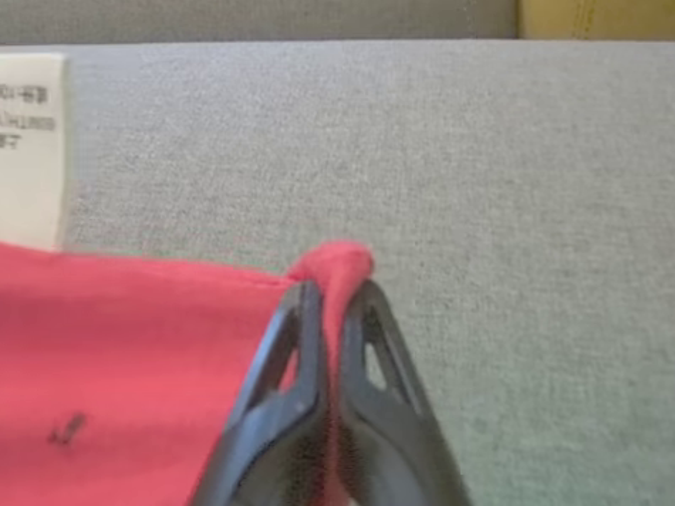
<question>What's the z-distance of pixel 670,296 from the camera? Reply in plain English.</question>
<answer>Its depth is about 176 mm.</answer>
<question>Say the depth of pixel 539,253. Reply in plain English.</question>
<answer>The camera is 188 mm from pixel 539,253.</answer>
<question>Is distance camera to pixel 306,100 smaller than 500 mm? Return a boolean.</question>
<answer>True</answer>
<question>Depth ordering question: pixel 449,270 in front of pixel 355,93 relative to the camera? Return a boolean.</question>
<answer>True</answer>
